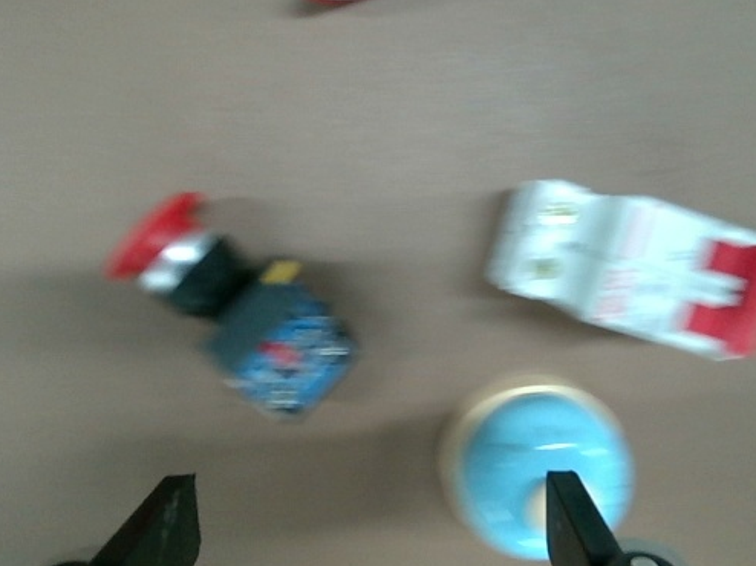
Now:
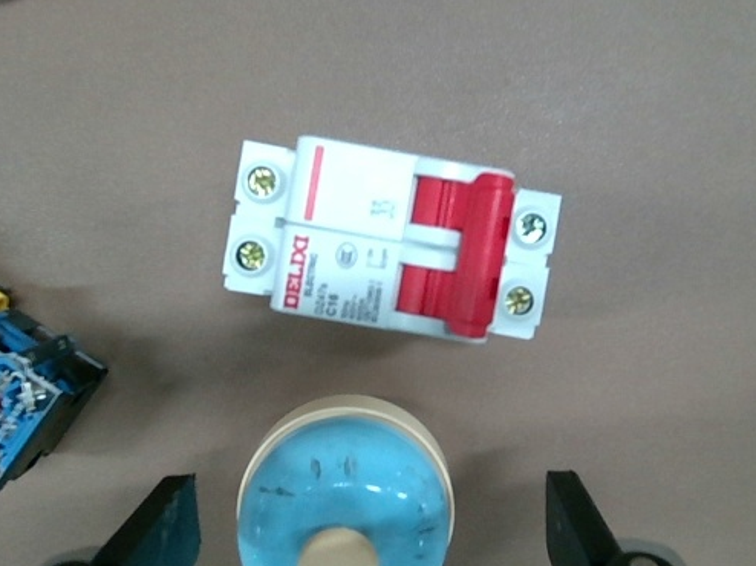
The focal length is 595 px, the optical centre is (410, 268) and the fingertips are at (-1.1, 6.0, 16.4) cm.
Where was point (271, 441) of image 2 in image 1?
[488, 405]
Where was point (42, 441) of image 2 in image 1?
[329, 388]
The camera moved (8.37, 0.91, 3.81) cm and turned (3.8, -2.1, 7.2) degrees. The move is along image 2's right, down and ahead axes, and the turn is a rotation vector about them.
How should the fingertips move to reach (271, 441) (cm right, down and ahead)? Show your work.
Match in image 1: (488, 405)
Lens distortion: small
Corrected for the turn = (488, 405) rotated by (-3.8, 2.1, -7.2) degrees = (531, 436)
Shift in x = 531 - 271 = 260 px
Pixels from centre = 531 - 410 = 121 px
Depth = (focal length * move right - pixels from centre * move ahead) / shift = (595 * 8.37 - 121 * 3.81) / 260 = (4980.15 - 461.01) / 260 = 4519.14 / 260 = 17.4 cm
Right of the camera = (x - centre x) * depth / focal length = (271 - 410) * 17.4 / 595 = -4.1 cm
Down from the camera = (y - centre y) * depth / focal length = (441 - 268) * 17.4 / 595 = 5.1 cm
From the fingertips = (right, down, depth) - fingertips = (-4.1, 5.1, 17.4) - (-1.1, 6.0, 16.4) = (-3.0, -0.9, 1.0) cm
Between the fingers? maybe
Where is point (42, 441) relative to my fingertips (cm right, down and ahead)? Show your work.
Match in image 1: (329, 388)
Lens distortion: small
Corrected for the turn = (329, 388) rotated by (-3.8, 2.1, -7.2) degrees = (368, 437)
Shift in x = 368 - 42 = 326 px
Pixels from centre = 368 - 410 = -42 px
Depth = (focal length * move right - pixels from centre * move ahead) / shift = (595 * 8.37 - (-42) * 3.81) / 326 = (4980.15 - (-160.02)) / 326 = 5140.17 / 326 = 15.8 cm
Right of the camera ≈ -9.9 cm
Down from the camera ≈ 4.7 cm
From the fingertips = (right, down, depth) - fingertips = (-9.9, 4.7, 15.8) - (-1.1, 6.0, 16.4) = (-8.8, -1.3, -0.6) cm
Between the fingers? no
